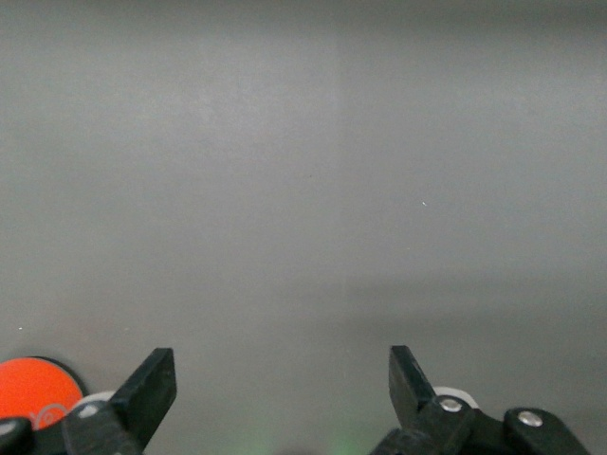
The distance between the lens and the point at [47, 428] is 10.5 cm.
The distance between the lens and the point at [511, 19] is 55.5 cm.
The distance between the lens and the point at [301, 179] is 59.3 cm.
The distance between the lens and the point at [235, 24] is 55.7 cm.
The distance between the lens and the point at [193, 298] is 62.3 cm.
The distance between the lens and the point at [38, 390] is 61.3 cm.
